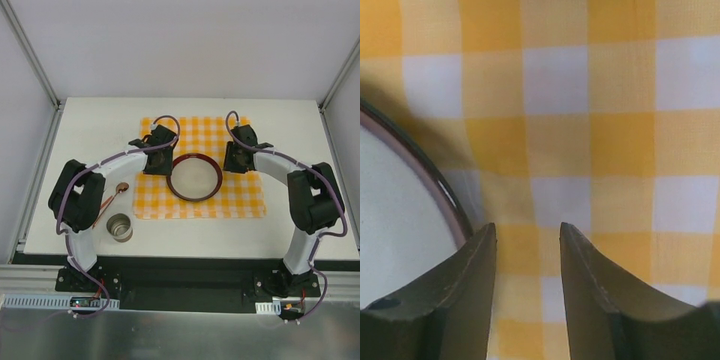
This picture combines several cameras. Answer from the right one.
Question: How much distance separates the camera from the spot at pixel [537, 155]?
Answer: Close to 158 millimeters.

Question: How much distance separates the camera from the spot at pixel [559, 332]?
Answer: Close to 184 millimeters.

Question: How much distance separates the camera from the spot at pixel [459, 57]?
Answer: Close to 151 millimeters.

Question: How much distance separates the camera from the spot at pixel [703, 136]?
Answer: Close to 143 millimeters.

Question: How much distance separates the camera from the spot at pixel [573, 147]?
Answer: Close to 154 millimeters.

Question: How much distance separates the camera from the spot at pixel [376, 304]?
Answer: Close to 67 millimeters.

